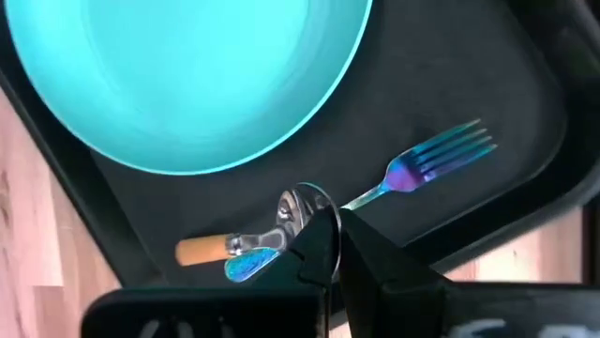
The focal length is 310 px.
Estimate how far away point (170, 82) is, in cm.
23.1
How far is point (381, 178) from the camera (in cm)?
21.4
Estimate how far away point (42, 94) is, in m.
0.220
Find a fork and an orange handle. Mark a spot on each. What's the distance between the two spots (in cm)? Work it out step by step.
Fork: pixel (463, 144), depth ≈ 20.3 cm
Orange handle: pixel (199, 250), depth ≈ 23.7 cm
Difference in the image plane ≈ 20.5 cm
Depth difference = 23.7 − 20.3 = 3.4 cm
Total distance = √(difference in the image plane² + depth difference²) = √(20.5² + 3.4²) = 20.8 cm
